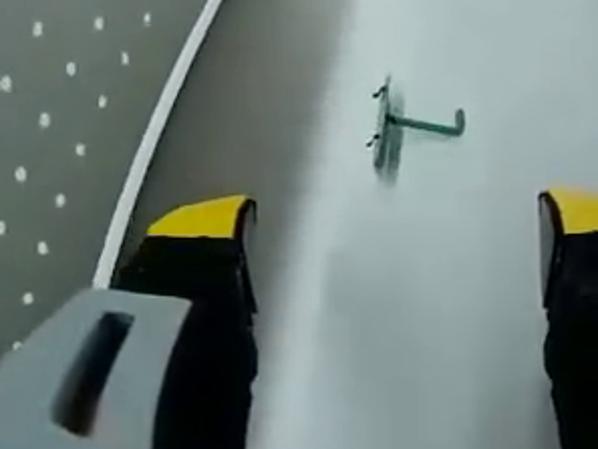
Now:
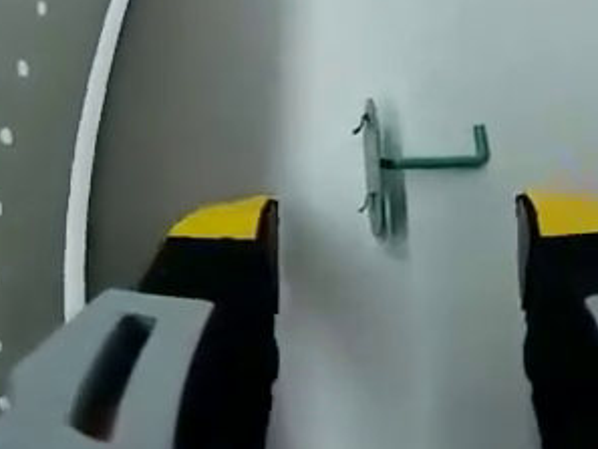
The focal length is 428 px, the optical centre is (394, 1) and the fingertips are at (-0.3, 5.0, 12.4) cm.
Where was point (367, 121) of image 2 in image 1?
[383, 91]
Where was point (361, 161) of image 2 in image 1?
[375, 113]
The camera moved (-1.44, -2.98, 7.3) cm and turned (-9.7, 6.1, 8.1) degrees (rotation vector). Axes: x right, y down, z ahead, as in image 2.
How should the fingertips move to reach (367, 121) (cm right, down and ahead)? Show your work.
Match in image 1: (383, 91)
Lens distortion: small
Corrected for the turn = (383, 91) rotated by (9.7, -6.1, -8.1) degrees = (345, 22)
Shift in y = 22 - 121 = -99 px
Pixels from centre = 22 - 1 = 21 px
Depth = (focal length * move down - pixels from centre * move ahead) / shift = (428 * (-2.98) - 21 * 7.3) / (-99) = (-1275.44 - 153.3) / (-99) = -1428.74 / (-99) = 14.4 cm
Right of the camera ≈ -1.0 cm
Down from the camera ≈ 4.2 cm
From the fingertips = (right, down, depth) - fingertips = (-1.0, 4.2, 14.4) - (-0.3, 5.0, 12.4) = (-0.7, -0.8, 2.0) cm
Would closing now pinch that exact spot? no
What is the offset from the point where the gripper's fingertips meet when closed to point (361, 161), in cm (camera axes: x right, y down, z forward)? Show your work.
Match in image 1: (375, 113)
Lens distortion: small
Corrected for the turn = (375, 113) rotated by (9.7, -6.1, -8.1) degrees = (341, 44)
Shift in y = 44 - 161 = -117 px
Pixels from centre = 44 - 1 = 43 px
Depth = (focal length * move down - pixels from centre * move ahead) / shift = (428 * (-2.98) - 43 * 7.3) / (-117) = (-1275.44 - 313.9) / (-117) = -1589.34 / (-117) = 13.6 cm
Right of the camera ≈ -1.1 cm
Down from the camera ≈ 5.3 cm
From the fingertips = (right, down, depth) - fingertips = (-1.1, 5.3, 13.6) - (-0.3, 5.0, 12.4) = (-0.8, 0.3, 1.2) cm
Would closing now pinch that exact spot? maybe
